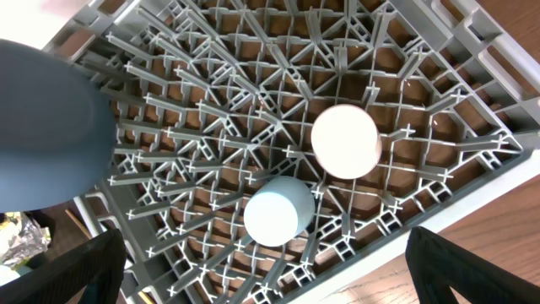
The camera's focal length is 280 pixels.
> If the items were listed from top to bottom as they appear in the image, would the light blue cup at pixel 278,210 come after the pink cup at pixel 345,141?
yes
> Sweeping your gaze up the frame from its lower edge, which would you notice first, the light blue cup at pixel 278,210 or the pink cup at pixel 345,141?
the light blue cup
